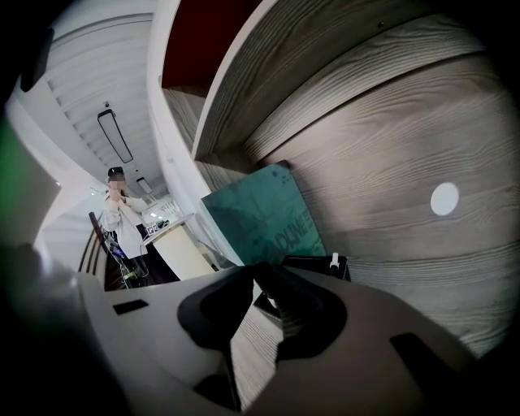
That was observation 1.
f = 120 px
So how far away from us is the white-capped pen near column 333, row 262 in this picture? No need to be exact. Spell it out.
Five inches
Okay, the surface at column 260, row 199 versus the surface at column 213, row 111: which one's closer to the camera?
The surface at column 213, row 111
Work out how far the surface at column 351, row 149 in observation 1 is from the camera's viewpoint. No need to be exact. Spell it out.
Five inches
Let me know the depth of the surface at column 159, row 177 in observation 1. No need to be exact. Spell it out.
One hundred twenty-one inches
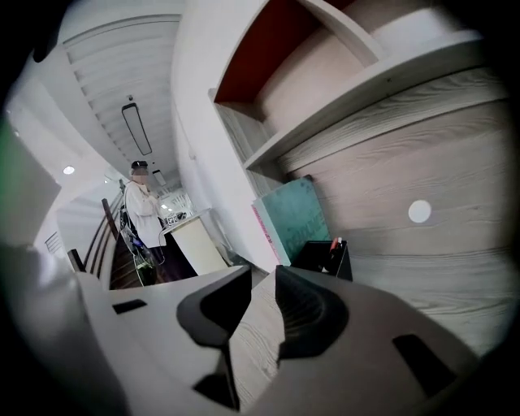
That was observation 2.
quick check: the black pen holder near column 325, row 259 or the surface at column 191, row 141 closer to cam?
The black pen holder near column 325, row 259
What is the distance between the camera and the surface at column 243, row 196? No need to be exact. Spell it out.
Twenty-six inches
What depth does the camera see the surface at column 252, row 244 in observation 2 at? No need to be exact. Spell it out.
Thirty-five inches
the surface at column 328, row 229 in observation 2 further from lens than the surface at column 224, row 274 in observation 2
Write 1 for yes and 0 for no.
1
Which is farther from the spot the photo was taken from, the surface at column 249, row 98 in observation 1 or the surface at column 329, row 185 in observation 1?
The surface at column 329, row 185 in observation 1
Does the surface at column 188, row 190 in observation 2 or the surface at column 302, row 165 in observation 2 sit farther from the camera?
The surface at column 188, row 190 in observation 2
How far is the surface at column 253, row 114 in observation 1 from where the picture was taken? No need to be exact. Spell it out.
Six inches
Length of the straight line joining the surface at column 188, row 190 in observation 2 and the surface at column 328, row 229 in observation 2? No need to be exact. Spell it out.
One hundred thirty-four inches
